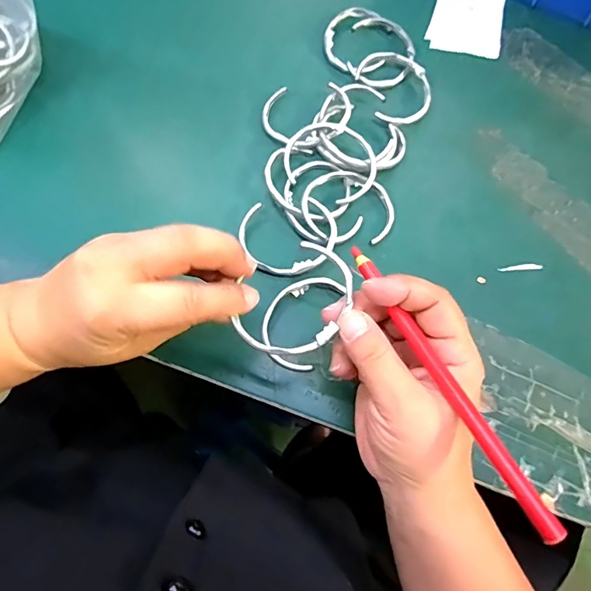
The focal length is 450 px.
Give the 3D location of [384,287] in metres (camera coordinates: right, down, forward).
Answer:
(0.046, -0.004, 0.236)

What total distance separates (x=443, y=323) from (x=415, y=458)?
6.7 cm

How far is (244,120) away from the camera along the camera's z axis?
0.358m

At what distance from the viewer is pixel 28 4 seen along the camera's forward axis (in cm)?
32.8

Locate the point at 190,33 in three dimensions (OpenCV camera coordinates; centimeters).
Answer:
(-9.3, -23.3, 39.3)

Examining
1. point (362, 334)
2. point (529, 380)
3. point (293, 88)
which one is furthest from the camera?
point (293, 88)

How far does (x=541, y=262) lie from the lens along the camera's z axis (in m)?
0.324

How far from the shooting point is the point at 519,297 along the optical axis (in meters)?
0.316

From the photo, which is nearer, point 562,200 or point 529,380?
point 529,380

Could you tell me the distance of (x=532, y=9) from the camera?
1.312 feet

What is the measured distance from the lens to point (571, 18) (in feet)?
1.291

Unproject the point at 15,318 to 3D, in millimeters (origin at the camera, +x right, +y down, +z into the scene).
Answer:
(-141, 12, 222)

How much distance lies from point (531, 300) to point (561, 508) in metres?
0.129

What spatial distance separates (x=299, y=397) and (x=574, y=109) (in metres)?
0.315

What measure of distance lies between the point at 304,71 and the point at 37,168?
0.229m

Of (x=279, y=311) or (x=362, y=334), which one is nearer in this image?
(x=362, y=334)

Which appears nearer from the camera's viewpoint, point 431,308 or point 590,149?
point 431,308

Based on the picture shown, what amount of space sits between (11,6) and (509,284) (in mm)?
420

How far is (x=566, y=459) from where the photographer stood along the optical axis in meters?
0.285

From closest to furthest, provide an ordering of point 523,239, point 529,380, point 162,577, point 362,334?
point 162,577
point 362,334
point 529,380
point 523,239

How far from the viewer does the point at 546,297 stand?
1.035 feet

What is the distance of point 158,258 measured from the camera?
0.660 ft

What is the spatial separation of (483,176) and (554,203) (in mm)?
54
